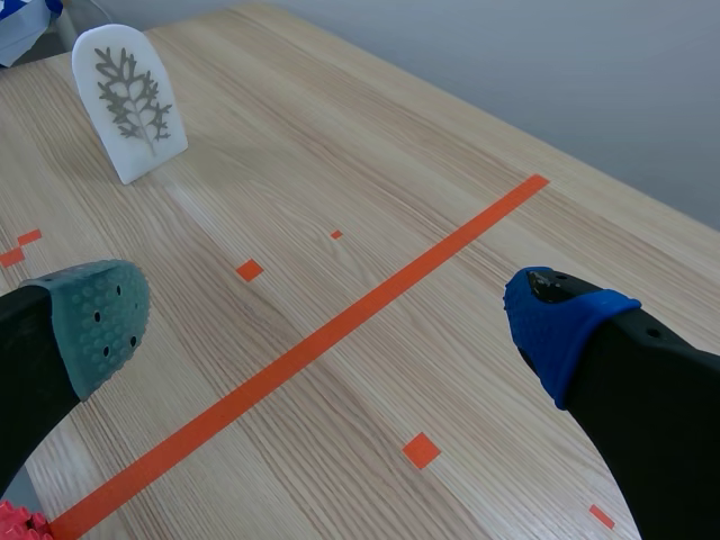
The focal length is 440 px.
will need to grip the fern plaque at (131, 102), how wide is it Answer: 8.9 centimetres
What would the fern plaque at (131, 102) measure tip to tip? Answer: 14.3 centimetres
